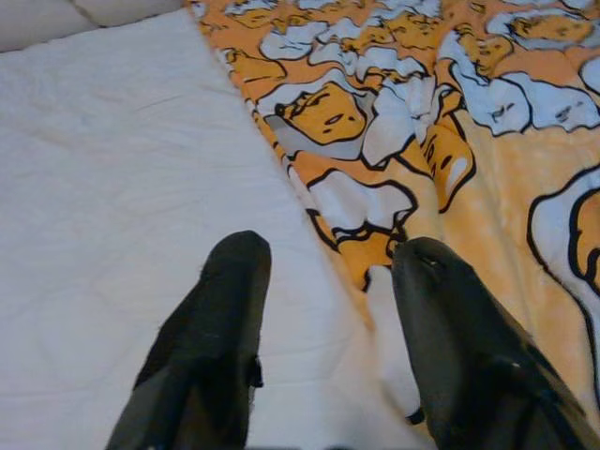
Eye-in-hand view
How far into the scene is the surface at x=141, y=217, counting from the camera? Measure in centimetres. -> Estimated at 40.4 centimetres.
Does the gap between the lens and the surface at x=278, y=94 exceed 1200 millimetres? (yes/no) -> no
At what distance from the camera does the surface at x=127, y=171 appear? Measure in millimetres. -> Roughly 471 millimetres.
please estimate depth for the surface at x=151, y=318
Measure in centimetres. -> Approximately 31.3 centimetres.
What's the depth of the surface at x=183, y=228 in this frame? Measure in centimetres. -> 38.6 centimetres.
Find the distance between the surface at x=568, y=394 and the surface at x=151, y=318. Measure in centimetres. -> 30.6 centimetres or so.
